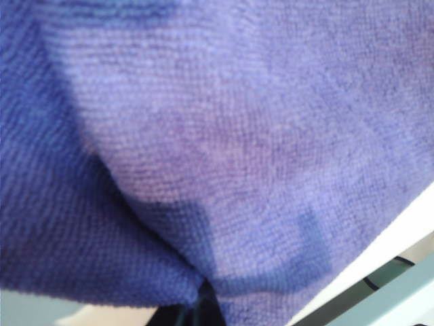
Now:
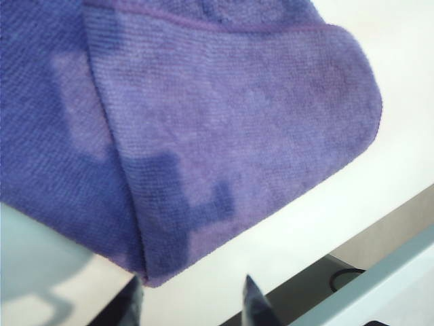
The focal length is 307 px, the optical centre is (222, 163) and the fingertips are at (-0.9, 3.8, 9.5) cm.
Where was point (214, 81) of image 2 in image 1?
[268, 60]
